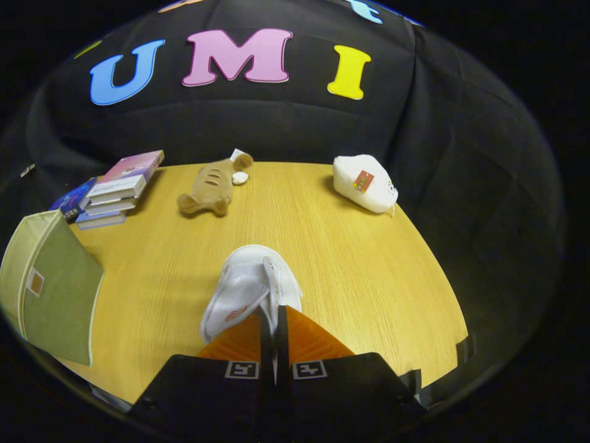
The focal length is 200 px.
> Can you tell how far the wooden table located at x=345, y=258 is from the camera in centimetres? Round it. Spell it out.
Thirty-six centimetres.
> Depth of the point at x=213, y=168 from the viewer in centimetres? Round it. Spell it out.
Forty-seven centimetres.
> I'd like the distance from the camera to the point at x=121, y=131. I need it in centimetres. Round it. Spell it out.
Forty-six centimetres.
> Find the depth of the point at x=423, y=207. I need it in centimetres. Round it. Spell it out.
Seventy-four centimetres.
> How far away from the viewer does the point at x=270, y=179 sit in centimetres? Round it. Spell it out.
Fifty-seven centimetres.
